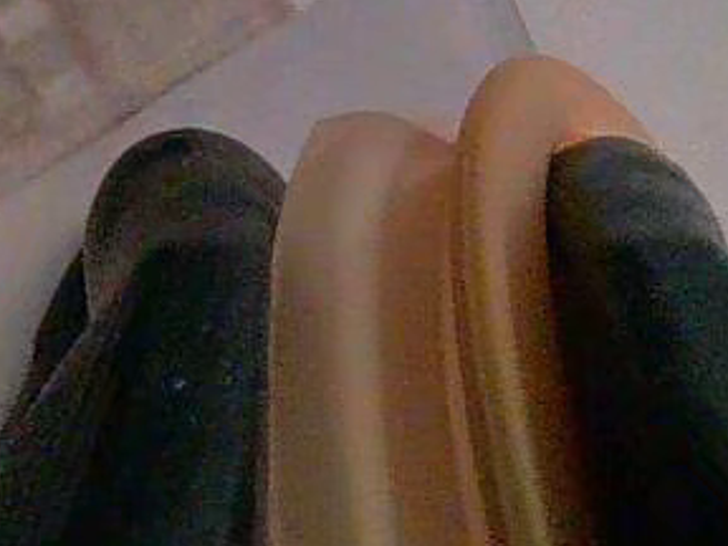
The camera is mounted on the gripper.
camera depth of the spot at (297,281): 0.079 m
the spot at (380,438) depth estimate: 0.071 m
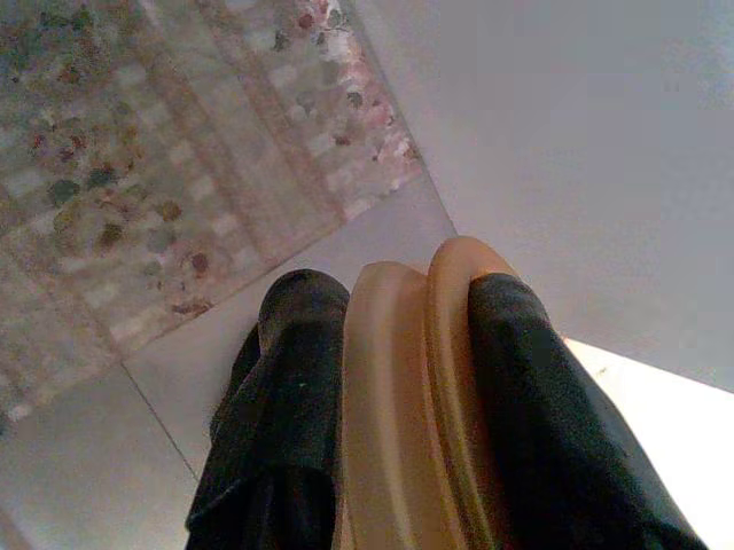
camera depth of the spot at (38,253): 0.567 m
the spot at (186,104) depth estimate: 0.586 m
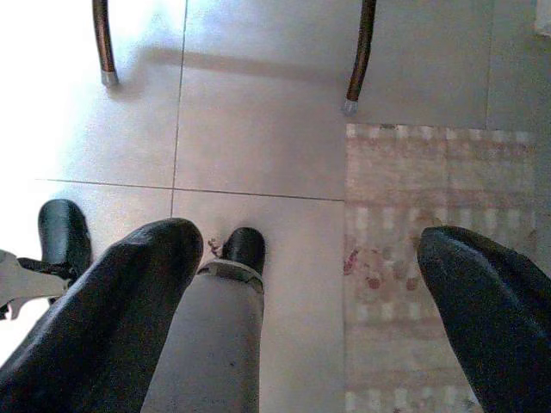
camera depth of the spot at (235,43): 0.610 m
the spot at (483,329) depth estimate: 0.073 m
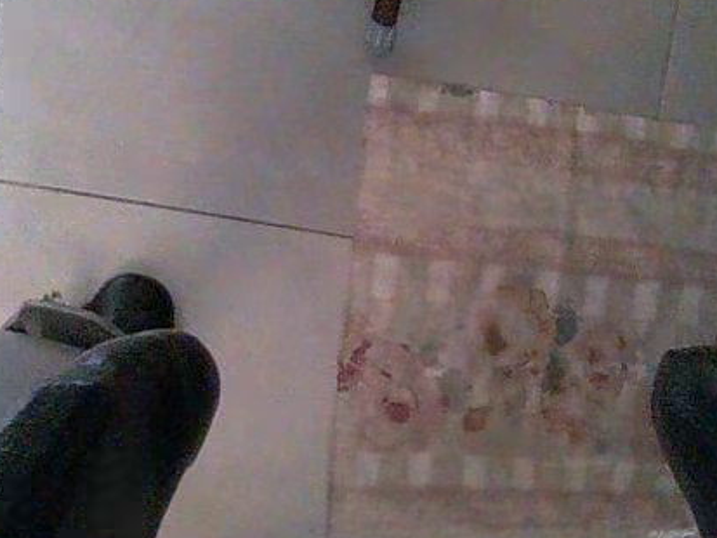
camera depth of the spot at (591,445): 0.676 m
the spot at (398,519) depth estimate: 0.642 m
